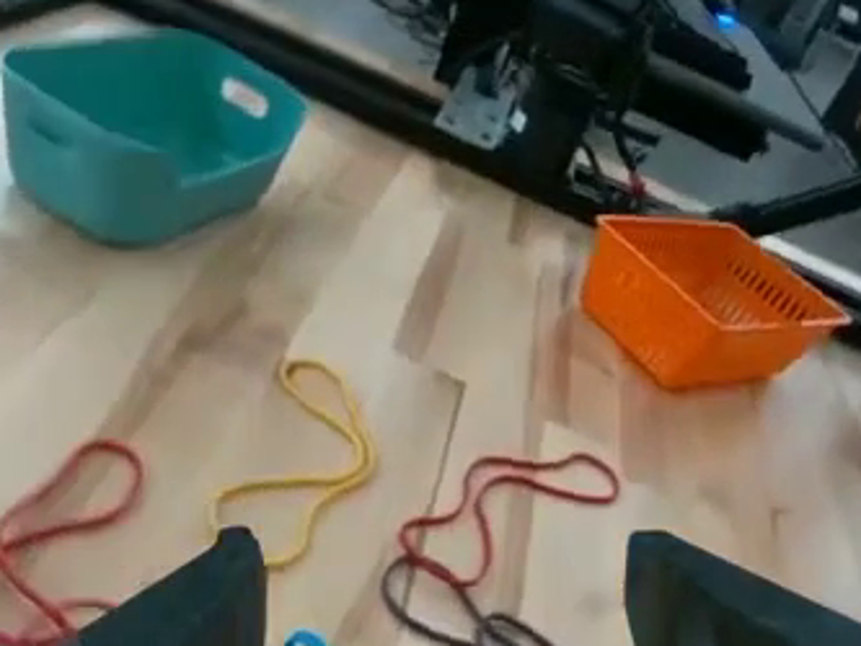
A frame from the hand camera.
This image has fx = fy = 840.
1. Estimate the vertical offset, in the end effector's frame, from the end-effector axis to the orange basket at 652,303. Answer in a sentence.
The TCP, moving up or down in the end effector's frame to center on the orange basket at 652,303, needs to go 4.8 centimeters down.
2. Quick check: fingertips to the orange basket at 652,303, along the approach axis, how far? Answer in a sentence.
Counting only the direction the gripper points, the orange basket at 652,303 is ahead of the jaw tips by 38.8 centimeters.
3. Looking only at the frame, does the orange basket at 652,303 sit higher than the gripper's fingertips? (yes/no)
Yes.
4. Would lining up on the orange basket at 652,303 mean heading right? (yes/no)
yes
